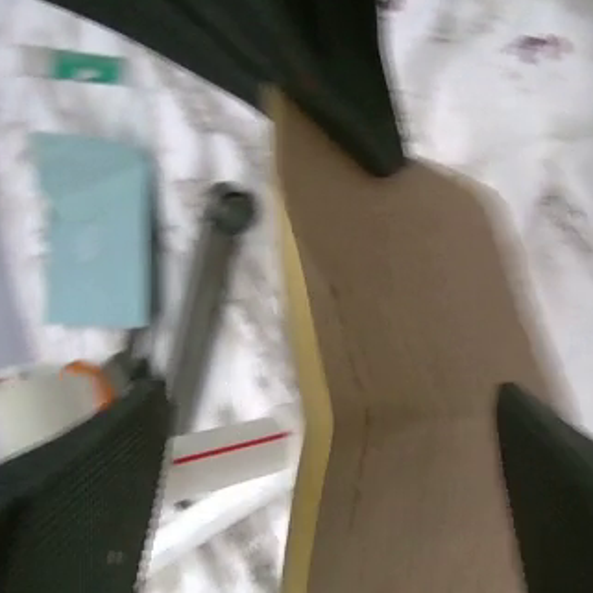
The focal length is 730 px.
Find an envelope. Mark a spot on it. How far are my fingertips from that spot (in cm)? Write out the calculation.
Where the fingertips would meet: at (331, 400), depth ≈ 14.9 cm
Envelope: at (93, 180), depth ≈ 56.0 cm
Ahead = object depth − fingertip depth = 56.0 − 14.9 = 41.1 cm
Right of the fingertips ≈ -20.4 cm
Down from the fingertips ≈ -11.8 cm
Distance = √(ahead² + right² + down²) = √(41.1² + (-20.4)² + (-11.8)²) = 47.4 cm
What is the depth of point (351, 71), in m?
0.156
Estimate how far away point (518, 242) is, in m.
0.281
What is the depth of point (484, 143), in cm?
28.9
